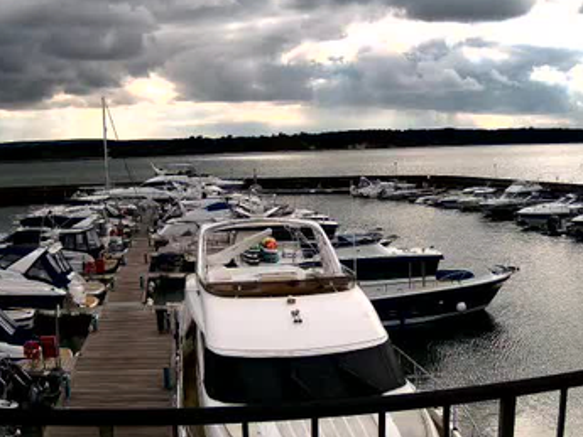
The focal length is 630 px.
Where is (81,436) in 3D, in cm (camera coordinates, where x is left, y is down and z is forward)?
(359, 374, 1072)

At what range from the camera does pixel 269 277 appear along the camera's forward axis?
1076cm

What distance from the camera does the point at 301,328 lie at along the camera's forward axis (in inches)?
318

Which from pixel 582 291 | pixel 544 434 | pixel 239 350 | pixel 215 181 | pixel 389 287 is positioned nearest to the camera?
pixel 239 350

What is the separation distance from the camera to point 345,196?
74102 mm

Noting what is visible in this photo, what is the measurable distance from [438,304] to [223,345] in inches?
579

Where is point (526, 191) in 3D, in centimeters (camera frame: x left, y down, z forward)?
(-2037, -233, 5486)

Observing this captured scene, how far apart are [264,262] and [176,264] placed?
27.8 ft

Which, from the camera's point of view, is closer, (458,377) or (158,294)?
(458,377)

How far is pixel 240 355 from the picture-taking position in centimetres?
780

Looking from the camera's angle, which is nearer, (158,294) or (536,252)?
(158,294)

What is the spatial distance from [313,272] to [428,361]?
8.67m

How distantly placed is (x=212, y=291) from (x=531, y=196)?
49.1m

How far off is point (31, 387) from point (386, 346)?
9409 millimetres

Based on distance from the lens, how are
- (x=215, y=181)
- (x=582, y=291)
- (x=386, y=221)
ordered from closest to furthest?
1. (x=582, y=291)
2. (x=386, y=221)
3. (x=215, y=181)

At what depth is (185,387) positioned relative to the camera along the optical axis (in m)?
10.5

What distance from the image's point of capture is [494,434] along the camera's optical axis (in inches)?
537

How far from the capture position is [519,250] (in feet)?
119

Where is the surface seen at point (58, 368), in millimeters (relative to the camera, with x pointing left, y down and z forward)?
(5612, 3622, 15038)

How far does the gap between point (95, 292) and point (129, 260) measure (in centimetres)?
620

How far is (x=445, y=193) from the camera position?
66.3m

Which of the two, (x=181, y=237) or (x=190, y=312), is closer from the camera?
(x=190, y=312)

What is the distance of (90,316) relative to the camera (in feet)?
71.5
